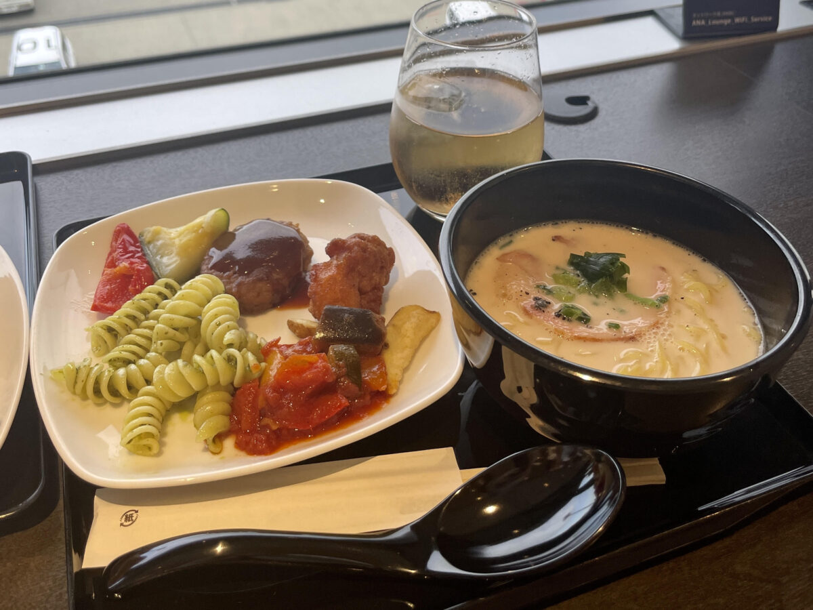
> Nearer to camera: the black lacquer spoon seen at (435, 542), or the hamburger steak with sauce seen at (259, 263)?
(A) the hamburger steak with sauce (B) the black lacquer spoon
(B)
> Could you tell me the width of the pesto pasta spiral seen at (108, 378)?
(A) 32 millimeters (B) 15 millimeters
(B)
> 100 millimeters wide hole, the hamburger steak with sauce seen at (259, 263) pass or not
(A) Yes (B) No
(A)
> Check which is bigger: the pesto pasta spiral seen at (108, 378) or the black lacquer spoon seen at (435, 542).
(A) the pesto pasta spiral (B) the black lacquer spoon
(B)
